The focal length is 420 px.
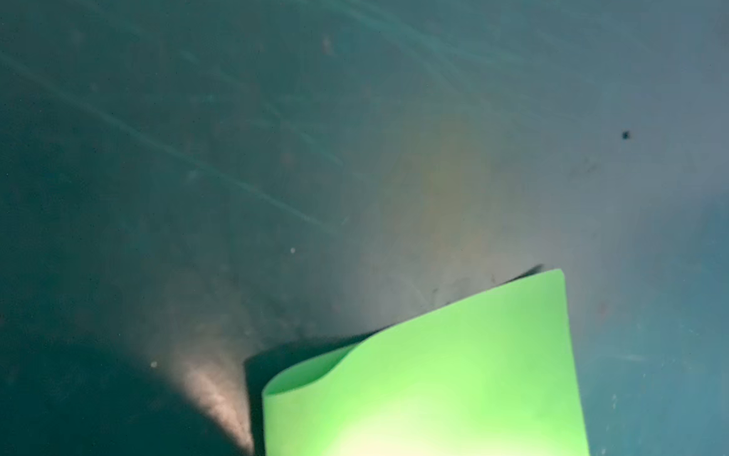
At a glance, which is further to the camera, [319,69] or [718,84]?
[718,84]

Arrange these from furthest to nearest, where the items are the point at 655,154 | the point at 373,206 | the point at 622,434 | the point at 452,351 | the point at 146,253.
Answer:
1. the point at 622,434
2. the point at 655,154
3. the point at 452,351
4. the point at 373,206
5. the point at 146,253

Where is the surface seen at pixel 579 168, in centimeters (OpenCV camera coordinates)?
(5.7, -1.4, 12.5)

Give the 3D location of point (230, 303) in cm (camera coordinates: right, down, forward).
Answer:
(-2.3, 1.2, 6.9)

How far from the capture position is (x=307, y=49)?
0.07 m

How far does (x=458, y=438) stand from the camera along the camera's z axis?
11.2 centimetres

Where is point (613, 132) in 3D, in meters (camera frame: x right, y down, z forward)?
(0.068, -0.024, 0.132)

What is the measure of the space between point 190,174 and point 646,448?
0.24m

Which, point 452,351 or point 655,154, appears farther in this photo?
point 655,154

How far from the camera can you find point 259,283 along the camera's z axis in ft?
0.24

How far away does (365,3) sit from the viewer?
0.253 feet

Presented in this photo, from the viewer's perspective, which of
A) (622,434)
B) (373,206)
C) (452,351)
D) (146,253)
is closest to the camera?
(146,253)

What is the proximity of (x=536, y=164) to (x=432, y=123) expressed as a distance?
37 mm

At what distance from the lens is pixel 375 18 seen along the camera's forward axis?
79 millimetres

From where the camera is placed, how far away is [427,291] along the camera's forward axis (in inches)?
3.86

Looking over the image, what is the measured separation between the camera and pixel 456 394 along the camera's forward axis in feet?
0.36

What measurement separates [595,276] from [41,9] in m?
0.15

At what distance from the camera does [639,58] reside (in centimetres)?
13.2

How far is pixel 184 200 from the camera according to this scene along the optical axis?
0.206 feet

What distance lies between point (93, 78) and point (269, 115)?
2.5 centimetres

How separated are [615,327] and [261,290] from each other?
0.14 m

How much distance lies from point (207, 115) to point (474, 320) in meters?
0.08

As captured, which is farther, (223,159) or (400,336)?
(400,336)
